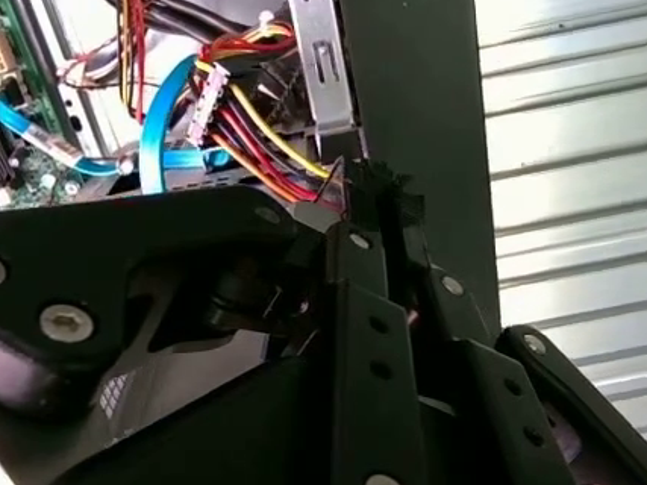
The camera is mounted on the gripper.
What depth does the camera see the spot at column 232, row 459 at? The distance from the camera to the spot at column 232, row 459 comes out to 71 millimetres.
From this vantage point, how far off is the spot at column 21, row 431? The spot at column 21, row 431 has a depth from the camera of 70 millimetres.
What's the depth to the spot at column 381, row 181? Relative to the camera, the spot at column 381, row 181 sits at a depth of 156 millimetres.
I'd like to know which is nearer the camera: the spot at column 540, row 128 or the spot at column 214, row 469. Of the spot at column 540, row 128 and the spot at column 214, row 469, the one in front from the camera's view is the spot at column 214, row 469.
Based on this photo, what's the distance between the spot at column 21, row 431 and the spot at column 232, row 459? The real-world distance between the spot at column 21, row 431 and the spot at column 232, row 459 is approximately 25 millimetres.
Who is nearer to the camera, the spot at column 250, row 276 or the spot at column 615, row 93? Comparing the spot at column 250, row 276 with the spot at column 615, row 93, the nearer to the camera is the spot at column 250, row 276.
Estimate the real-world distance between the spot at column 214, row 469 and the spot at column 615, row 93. Measured in 3D, the distance from the spot at column 214, row 469 to the spot at column 615, row 93 is 349 millimetres.
